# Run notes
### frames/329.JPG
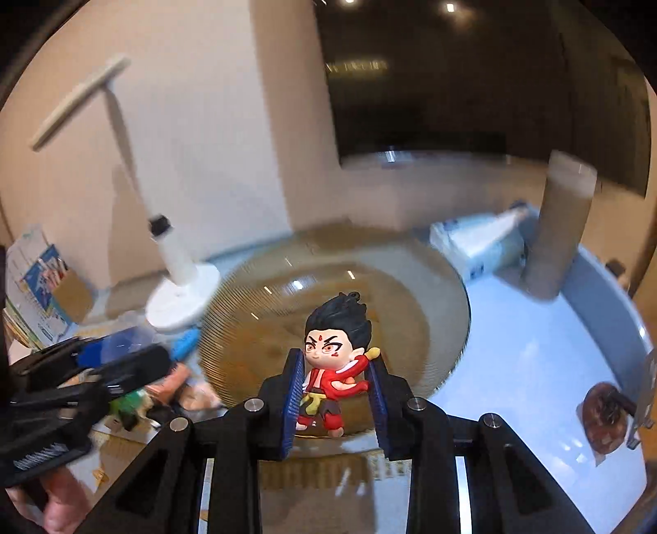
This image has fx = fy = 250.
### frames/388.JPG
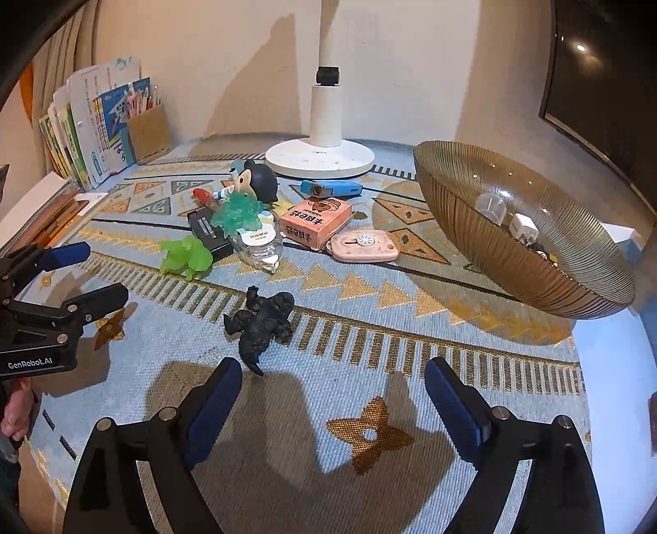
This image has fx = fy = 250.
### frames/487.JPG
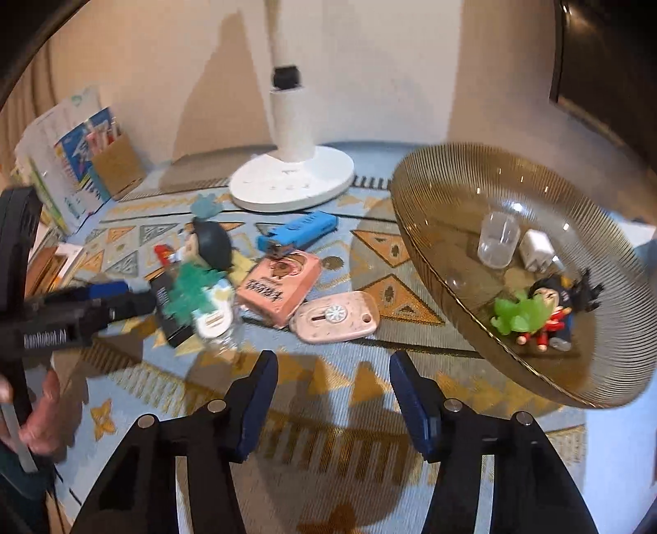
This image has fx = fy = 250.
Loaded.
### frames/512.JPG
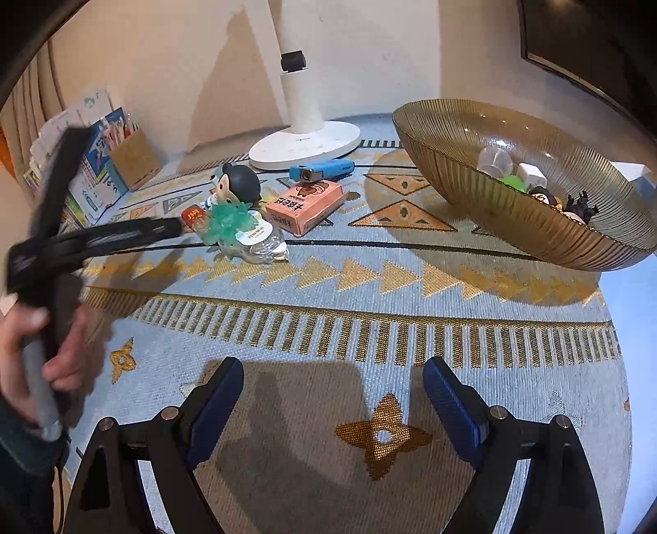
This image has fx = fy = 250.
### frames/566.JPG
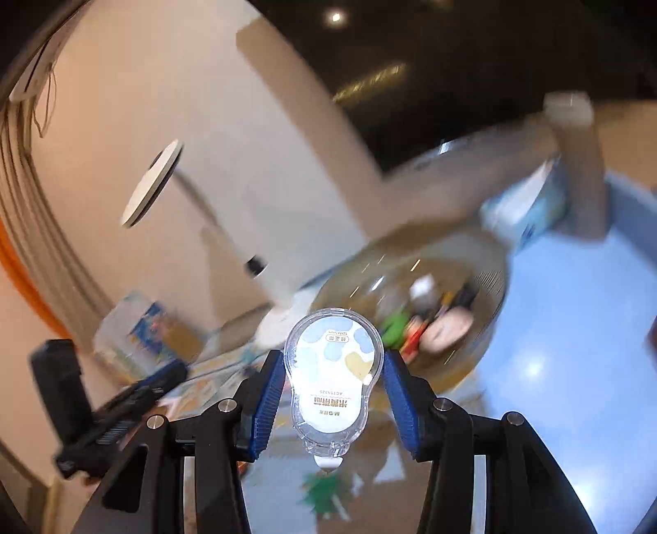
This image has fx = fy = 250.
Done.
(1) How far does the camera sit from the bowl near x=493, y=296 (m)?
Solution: 0.268
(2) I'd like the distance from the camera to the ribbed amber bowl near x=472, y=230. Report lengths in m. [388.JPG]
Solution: 0.137
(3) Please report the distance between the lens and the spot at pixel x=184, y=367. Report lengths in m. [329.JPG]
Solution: 0.263
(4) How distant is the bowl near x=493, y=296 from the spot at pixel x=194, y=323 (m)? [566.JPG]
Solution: 0.785
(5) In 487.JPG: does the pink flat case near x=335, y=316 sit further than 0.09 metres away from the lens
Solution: Yes.
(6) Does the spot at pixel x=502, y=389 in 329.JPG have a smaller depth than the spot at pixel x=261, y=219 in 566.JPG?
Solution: Yes.
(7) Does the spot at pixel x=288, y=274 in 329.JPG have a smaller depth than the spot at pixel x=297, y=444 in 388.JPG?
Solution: No.
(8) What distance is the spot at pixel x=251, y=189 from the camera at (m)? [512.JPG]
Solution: 0.196
